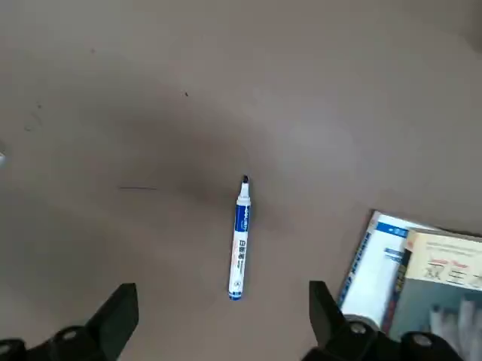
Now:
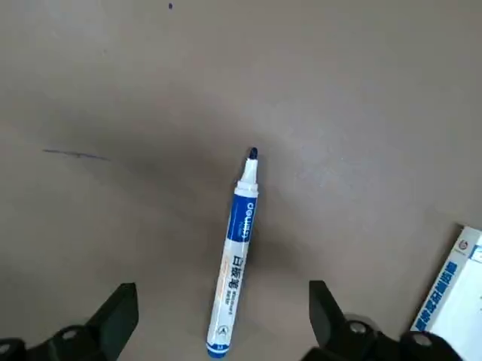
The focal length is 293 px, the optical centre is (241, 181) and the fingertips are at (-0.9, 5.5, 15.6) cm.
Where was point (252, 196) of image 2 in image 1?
[247, 205]
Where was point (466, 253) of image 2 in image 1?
[374, 226]
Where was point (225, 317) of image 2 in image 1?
[238, 276]
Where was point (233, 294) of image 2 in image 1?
[241, 262]
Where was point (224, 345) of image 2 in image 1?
[239, 292]
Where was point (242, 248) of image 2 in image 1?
[244, 235]
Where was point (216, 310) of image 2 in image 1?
[232, 272]
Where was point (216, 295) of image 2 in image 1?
[231, 263]
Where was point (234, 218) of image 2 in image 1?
[238, 218]
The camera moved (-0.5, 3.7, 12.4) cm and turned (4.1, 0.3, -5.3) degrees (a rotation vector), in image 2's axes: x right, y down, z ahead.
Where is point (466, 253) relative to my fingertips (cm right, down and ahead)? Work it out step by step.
Match in image 1: (374, 226)
Lens distortion: small
With the camera's turn undone = (374, 226) rotated by (-4.1, -0.3, 5.3) degrees = (368, 260)
Parallax in x = 368 - 466 = -98 px
Pixels from centre = 368 - 241 = 127 px
Depth = (focal length × move right - pixels from centre × move ahead) / parallax = (293 × (-0.5) - 127 × 12.4) / (-98) = (-146.5 - 1574.8) / (-98) = -1721.3 / (-98) = 17.6 cm
Right of the camera ≈ 13.7 cm
Down from the camera ≈ 4.3 cm
From the fingertips = (right, down, depth) - fingertips = (13.7, 4.3, 17.6) - (-0.9, 5.5, 15.6) = (14.6, -1.2, 2.0) cm
Between the fingers? no
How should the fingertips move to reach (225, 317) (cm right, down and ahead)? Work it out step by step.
Match in image 1: (238, 276)
Lens distortion: small, but the shift is too small to rely on once the turn is undone
Estimated depth ≈ 18.6 cm
Right of the camera = (x - centre x) × depth / focal length = (225 - 241) × 18.6 / 293 = -1.0 cm
Down from the camera = (y - centre y) × depth / focal length = (317 - 181) × 18.6 / 293 = 8.6 cm
From the fingertips = (right, down, depth) - fingertips = (-1.0, 8.6, 18.6) - (-0.9, 5.5, 15.6) = (-0.1, 3.1, 3.0) cm
Between the fingers? no
